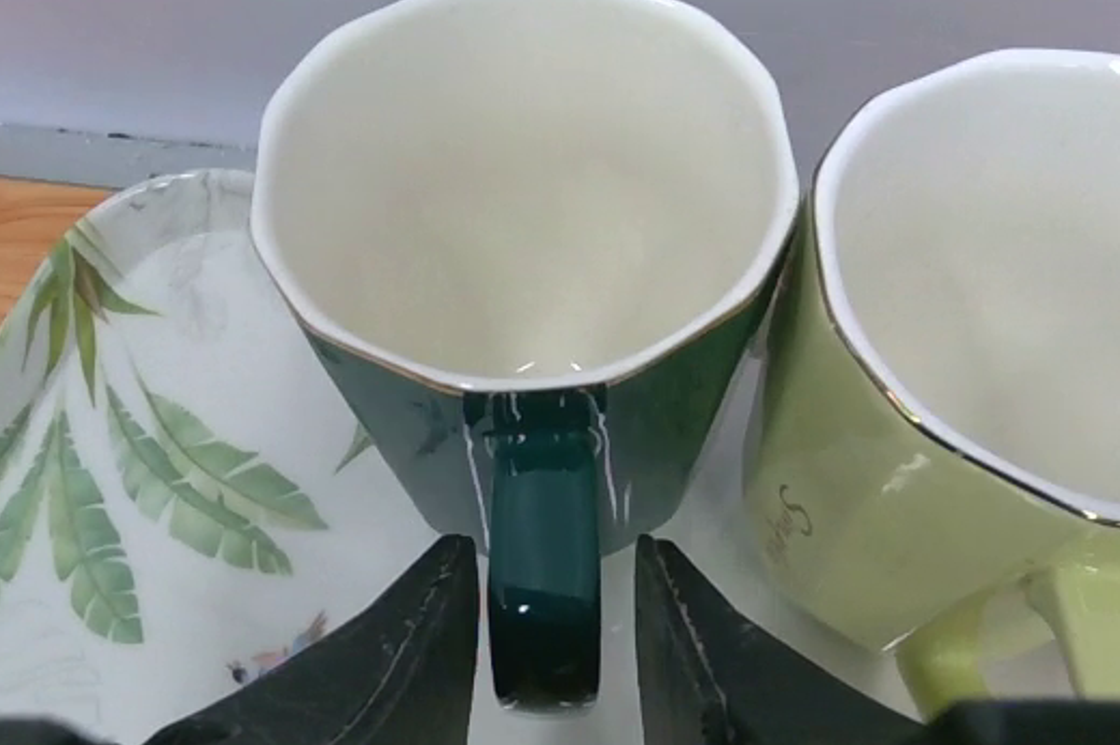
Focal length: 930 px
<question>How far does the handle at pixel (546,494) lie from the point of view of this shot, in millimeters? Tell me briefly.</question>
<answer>Along the camera's viewing axis, the handle at pixel (546,494) is 127 millimeters out.</answer>
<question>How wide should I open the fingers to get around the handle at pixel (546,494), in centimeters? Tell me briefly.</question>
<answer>To fit around the handle at pixel (546,494), the fingers should spread 1.4 centimeters.</answer>
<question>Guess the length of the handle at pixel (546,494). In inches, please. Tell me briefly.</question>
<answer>Tip to tip, the handle at pixel (546,494) measures about 1.5 inches.</answer>
